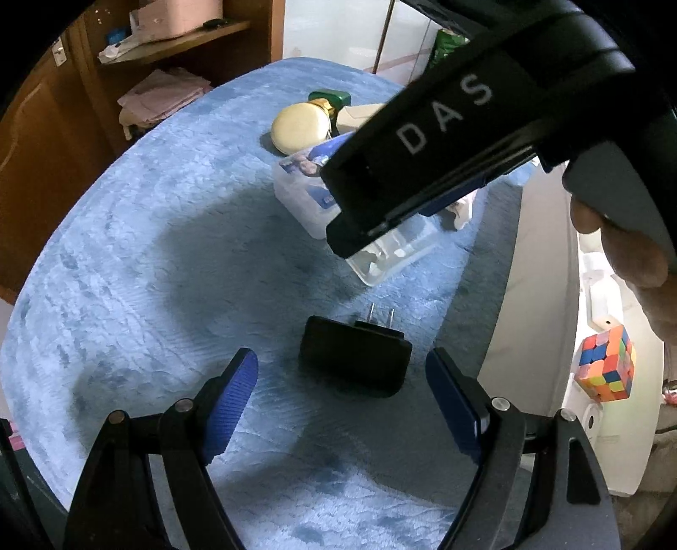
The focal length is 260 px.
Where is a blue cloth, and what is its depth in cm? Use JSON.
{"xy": [180, 262], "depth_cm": 15.8}
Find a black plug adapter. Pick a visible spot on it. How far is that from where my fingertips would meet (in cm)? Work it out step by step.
Where the fingertips would meet: pixel (338, 351), depth ≈ 13.1 cm
Black plug adapter: pixel (365, 354), depth ≈ 13.1 cm
Ahead = object depth - fingertip depth = 13.1 - 13.1 = 0.0 cm
Right of the fingertips ≈ 1.4 cm
Down from the fingertips ≈ 0.2 cm
Total distance = √(ahead² + right² + down²) = √(0.0² + 1.4² + 0.2²) = 1.4 cm
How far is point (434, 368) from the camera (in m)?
0.103
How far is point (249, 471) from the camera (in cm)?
11.6
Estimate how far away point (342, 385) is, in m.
0.144
